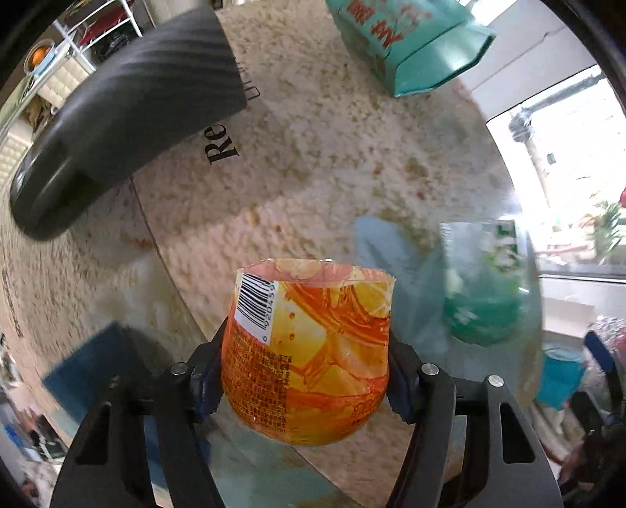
Input: Could you estimate how far the orange cup at (309,351) is from the camera?
(A) 1.5 cm
(B) 2.9 cm
(C) 5.9 cm
Output: C
Input: distance camera the spot at pixel (223,257)
(A) 14.2 cm
(B) 26.9 cm
(C) 51.2 cm
Output: A
Input: What margin of depth does the spot at pixel (344,118) have over the spot at pixel (356,348)?
(A) 8.9 cm
(B) 13.2 cm
(C) 19.6 cm
(D) 6.0 cm
Output: A
Input: Quick one: depth of the spot at pixel (426,264)?
(A) 27.3 cm
(B) 16.2 cm
Output: B
Input: Distance of the table at (313,156) from the lens?
(A) 6.7 cm
(B) 10.0 cm
(C) 14.8 cm
Output: C
Input: How far is the spot at pixel (103,307) from me, looking through this camera?
(A) 22.8 cm
(B) 40.5 cm
(C) 7.2 cm
(D) 12.8 cm
Output: D
